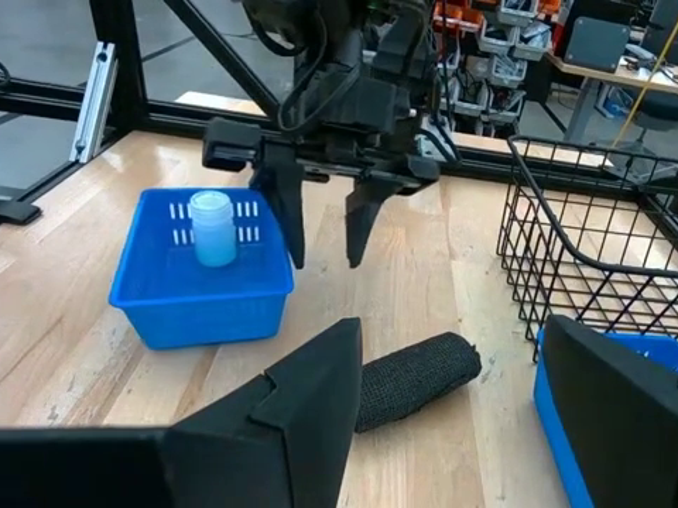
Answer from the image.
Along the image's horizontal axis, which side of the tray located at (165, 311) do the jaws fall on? Right.
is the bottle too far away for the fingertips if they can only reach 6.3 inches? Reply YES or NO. YES.
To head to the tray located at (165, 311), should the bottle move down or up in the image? Down.
